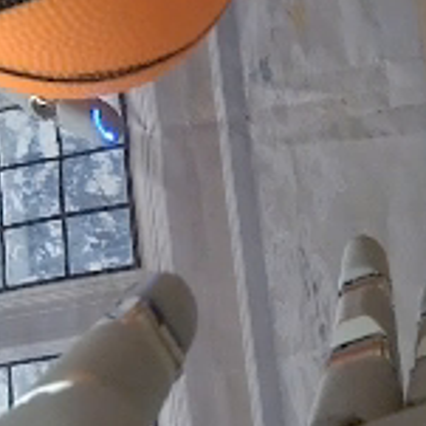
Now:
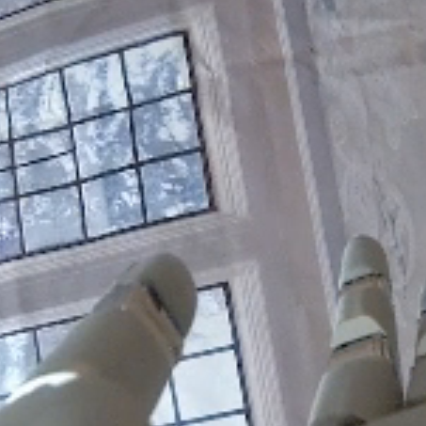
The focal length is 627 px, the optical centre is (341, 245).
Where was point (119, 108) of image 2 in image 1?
[49, 157]
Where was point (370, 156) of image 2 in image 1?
[297, 224]
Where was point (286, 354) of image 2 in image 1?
[202, 415]
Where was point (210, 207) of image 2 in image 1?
[134, 264]
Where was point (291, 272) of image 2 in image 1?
[213, 334]
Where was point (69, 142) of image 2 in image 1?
out of view
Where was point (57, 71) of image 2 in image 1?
out of view
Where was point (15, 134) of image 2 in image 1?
out of view
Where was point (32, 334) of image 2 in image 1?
out of view
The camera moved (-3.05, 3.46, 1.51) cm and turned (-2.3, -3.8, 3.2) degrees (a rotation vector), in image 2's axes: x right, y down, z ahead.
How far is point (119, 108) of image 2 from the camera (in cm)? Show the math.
Match in image 1: (49, 157)
Lens distortion: small, but non-square pixels can throw off triangulation
Estimated depth ≈ 61.5 cm
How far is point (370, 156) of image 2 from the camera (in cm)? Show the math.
Match in image 1: (297, 224)
Lens distortion: small, but non-square pixels can throw off triangulation
Estimated depth ≈ 58.1 cm
